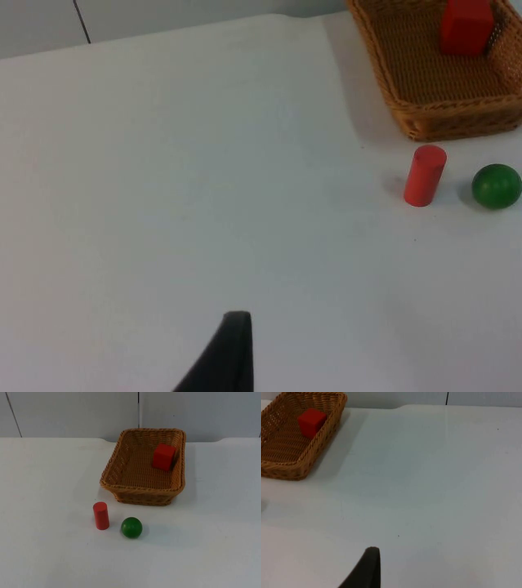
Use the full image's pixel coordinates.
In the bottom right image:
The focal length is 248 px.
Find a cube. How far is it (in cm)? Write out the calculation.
Pixel: (311, 422)
Edge pixels: (301, 433), (319, 410)
Apparent span = √((319 − 301)² + (433 − 410)²) = 29 px
Actual span ≈ 7.1 cm
Distance = focal length × actual span / apparent span = 248 × 7.1 / 29 = 60.7 cm
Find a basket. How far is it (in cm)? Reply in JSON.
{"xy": [281, 470], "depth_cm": 49.9}
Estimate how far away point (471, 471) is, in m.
0.55
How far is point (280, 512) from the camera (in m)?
0.49
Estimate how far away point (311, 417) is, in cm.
59.6
